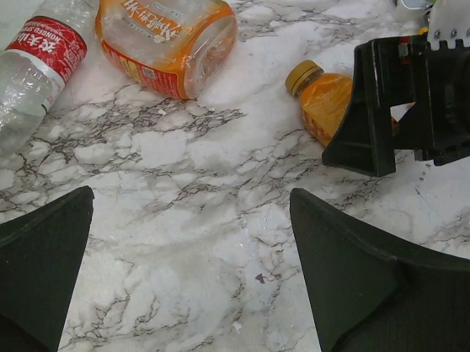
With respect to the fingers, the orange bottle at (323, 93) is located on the right.
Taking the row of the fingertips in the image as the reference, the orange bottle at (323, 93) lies above it.
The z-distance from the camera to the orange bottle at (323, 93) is 13 inches.
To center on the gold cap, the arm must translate right.
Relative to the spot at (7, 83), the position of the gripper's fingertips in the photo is lower.
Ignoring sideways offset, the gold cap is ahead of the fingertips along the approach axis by 8 inches.
